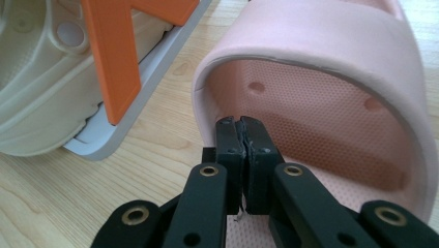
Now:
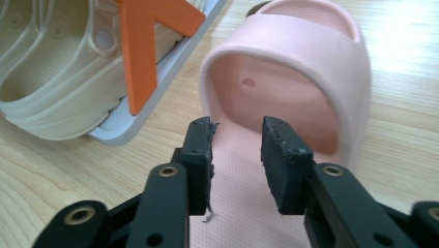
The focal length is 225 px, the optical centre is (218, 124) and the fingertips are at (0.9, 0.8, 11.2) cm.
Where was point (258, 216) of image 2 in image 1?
out of view
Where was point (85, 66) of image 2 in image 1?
[49, 68]
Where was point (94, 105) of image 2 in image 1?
[67, 114]
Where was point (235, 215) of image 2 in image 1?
out of view
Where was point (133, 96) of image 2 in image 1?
[109, 103]
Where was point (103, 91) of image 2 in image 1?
[76, 96]
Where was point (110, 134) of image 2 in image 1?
[87, 148]
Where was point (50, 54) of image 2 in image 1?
[14, 51]
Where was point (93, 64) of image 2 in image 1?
[60, 65]
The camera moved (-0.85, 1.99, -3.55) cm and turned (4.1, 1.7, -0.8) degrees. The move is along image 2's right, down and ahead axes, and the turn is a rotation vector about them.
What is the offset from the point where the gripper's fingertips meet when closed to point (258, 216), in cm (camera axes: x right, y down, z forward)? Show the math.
Same point in image 1: out of view, so can't triangulate
Estimated depth ≈ 14.5 cm
Right of the camera = (x − centre x) × depth / focal length = (258 − 218) × 14.5 / 225 = 2.6 cm
Down from the camera = (y − centre y) × depth / focal length = (216 − 124) × 14.5 / 225 = 5.9 cm
Offset = (right, down, depth) − fingertips = (2.6, 5.9, 14.5) − (0.9, 0.8, 11.2) = (1.7, 5.1, 3.3) cm
Between the fingers? no
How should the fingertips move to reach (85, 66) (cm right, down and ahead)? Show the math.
Same point in image 1: (49, 68)
Lens distortion: small
Corrected for the turn = (49, 68) rotated by (-4.1, -1.7, 0.8) degrees = (42, 81)
Shift in x = 42 − 85 = -43 px
Pixels from centre = 42 − 218 = -176 px
Depth = (focal length × move right − pixels from centre × move ahead) / shift = (225 × (-0.85) − (-176) × (-3.55)) / (-43) = (-191.25 − 624.8) / (-43) = -816.05 / (-43) = 19.0 cm
Right of the camera = (x − centre x) × depth / focal length = (85 − 218) × 19.0 / 225 = -11.2 cm
Down from the camera = (y − centre y) × depth / focal length = (66 − 124) × 19.0 / 225 = -4.9 cm
Offset = (right, down, depth) − fingertips = (-11.2, -4.9, 19.0) − (0.9, 0.8, 11.2) = (-12.1, -5.7, 7.8) cm
Between the fingers? no
